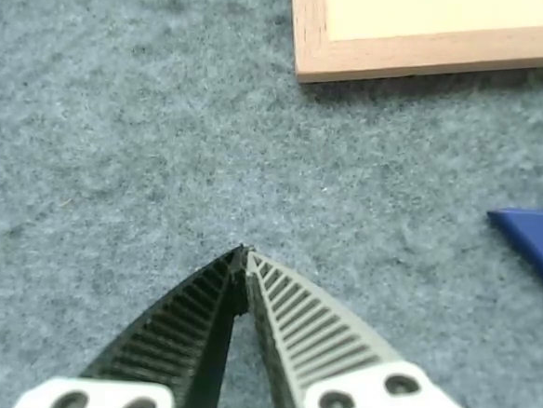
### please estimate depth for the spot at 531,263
126 mm

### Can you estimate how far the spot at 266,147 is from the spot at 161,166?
34 mm

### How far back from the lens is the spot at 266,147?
133 mm

